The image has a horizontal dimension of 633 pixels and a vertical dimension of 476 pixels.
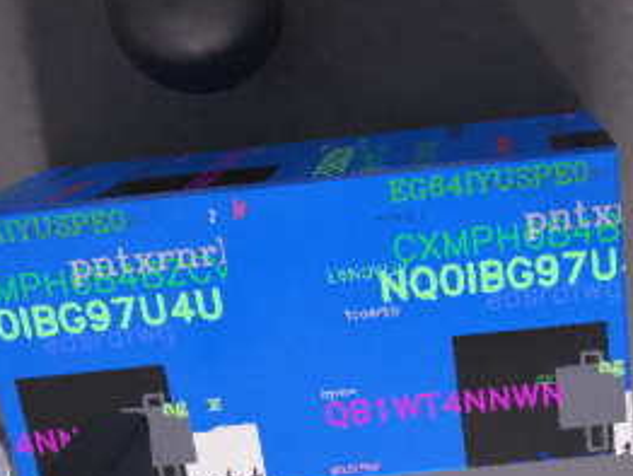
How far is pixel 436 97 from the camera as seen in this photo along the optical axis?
0.189 metres

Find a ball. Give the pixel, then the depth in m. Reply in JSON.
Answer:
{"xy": [194, 3], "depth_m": 0.162}

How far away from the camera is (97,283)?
0.541 ft

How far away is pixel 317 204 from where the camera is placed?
156mm

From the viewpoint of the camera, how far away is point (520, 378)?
0.520ft

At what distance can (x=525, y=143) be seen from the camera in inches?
6.27

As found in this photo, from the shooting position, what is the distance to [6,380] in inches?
6.75

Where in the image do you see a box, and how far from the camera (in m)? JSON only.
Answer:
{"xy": [315, 305], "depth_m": 0.160}
